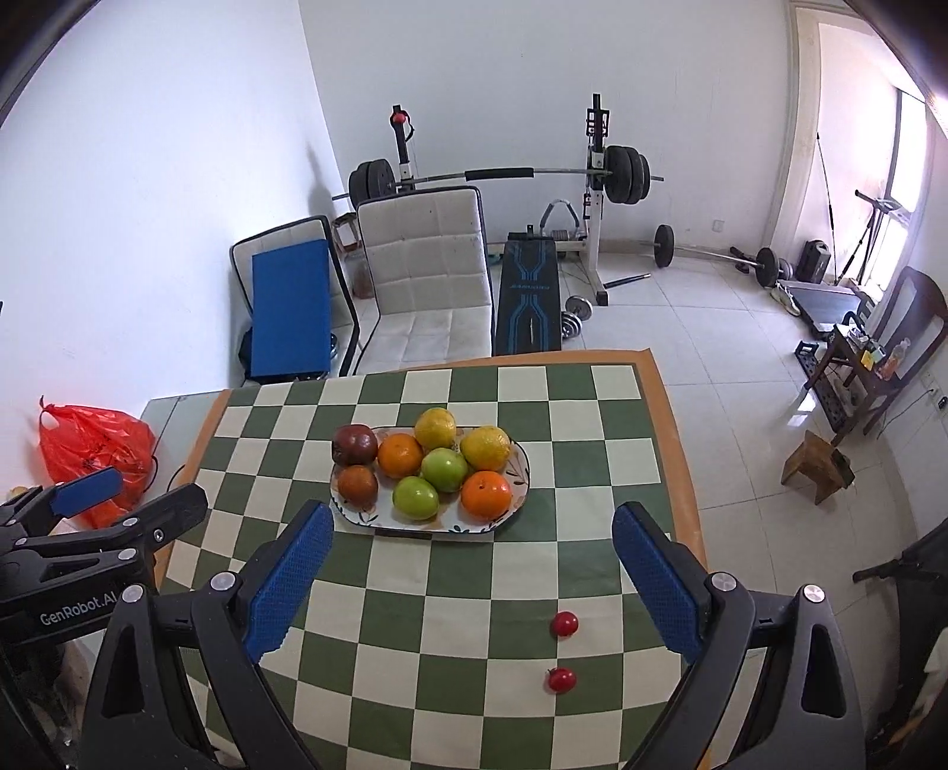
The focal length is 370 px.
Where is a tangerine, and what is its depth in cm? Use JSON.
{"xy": [485, 493], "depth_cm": 42.4}
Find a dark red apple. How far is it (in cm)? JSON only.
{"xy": [354, 442], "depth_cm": 46.9}
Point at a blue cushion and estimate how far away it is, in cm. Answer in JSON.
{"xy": [291, 276], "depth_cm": 103.4}
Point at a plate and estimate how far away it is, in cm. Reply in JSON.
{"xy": [452, 519], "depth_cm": 45.1}
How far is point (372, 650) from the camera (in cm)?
36.0
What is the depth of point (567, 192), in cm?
186.1
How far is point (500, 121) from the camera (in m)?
1.583
